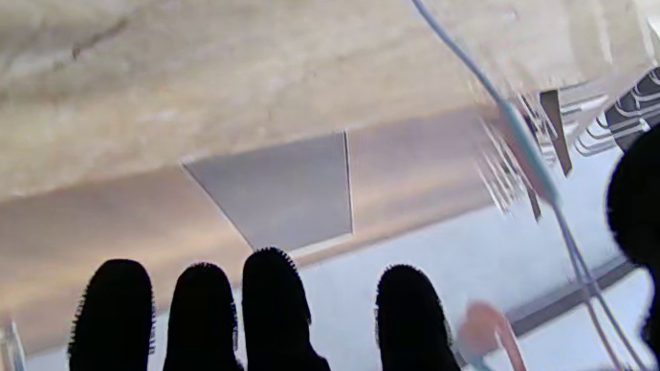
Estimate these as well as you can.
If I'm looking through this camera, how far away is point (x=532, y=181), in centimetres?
82.2 cm
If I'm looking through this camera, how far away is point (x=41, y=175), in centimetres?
39.8 cm
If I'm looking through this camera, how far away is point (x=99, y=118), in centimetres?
34.3 cm
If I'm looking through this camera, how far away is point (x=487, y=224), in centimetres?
73.5 cm
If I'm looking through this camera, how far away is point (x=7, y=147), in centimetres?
33.3 cm
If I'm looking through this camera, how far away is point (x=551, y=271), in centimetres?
76.7 cm
